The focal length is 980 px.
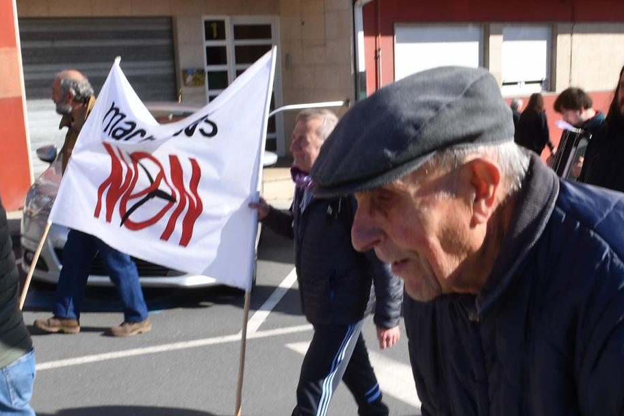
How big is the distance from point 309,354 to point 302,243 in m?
0.54

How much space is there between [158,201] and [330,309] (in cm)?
136

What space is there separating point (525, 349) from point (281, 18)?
58.6 feet

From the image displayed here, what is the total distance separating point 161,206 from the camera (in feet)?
17.8

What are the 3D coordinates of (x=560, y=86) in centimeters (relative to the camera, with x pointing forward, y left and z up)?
(1994, -502, 243)

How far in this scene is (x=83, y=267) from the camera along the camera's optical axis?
291 inches

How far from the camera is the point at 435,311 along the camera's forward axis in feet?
5.80

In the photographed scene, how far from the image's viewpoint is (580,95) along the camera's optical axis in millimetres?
8087

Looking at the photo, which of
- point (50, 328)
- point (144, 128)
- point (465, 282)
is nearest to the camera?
point (465, 282)

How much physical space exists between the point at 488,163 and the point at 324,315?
3117 mm

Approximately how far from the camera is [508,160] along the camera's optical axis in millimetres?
1560

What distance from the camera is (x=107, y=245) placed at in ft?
24.6

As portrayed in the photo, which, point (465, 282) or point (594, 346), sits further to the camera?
point (465, 282)

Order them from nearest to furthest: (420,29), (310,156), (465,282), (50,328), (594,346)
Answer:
1. (594,346)
2. (465,282)
3. (310,156)
4. (50,328)
5. (420,29)

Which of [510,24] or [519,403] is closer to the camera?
[519,403]

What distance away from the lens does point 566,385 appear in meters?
1.43

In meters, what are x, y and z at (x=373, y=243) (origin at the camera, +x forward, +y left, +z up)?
(1.62, -0.10, -0.06)

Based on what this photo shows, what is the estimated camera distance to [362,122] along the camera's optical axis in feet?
4.92

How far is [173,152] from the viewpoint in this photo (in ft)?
17.9

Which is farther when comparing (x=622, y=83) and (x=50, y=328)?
(x=50, y=328)

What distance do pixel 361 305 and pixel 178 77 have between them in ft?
44.7

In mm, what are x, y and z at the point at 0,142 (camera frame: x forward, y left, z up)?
(14249, 4388, 898)

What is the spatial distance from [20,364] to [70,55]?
13953 millimetres
